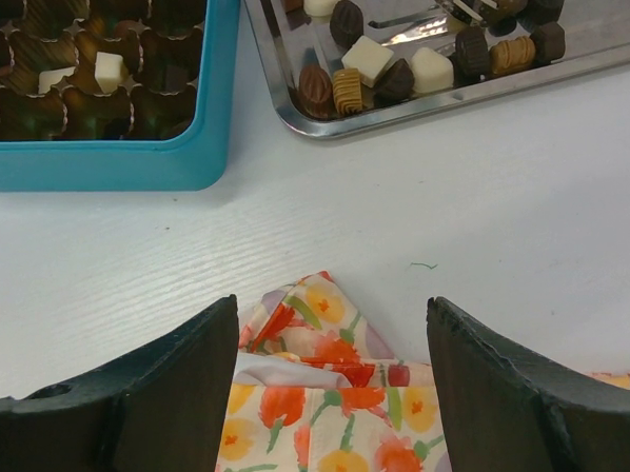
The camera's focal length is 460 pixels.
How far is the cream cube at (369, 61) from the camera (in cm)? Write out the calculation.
Physical span ~ 3.0 cm
Opposite edges: (350, 47), (384, 72)
Apparent span = sqrt((384 - 350)**2 + (72 - 47)**2) = 42 px
Depth = focal length * physical span / apparent span = 460 * 3.0 / 42 = 32.9 cm
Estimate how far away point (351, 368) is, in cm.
25.1
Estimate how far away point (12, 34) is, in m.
0.30
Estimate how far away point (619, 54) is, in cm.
32.5
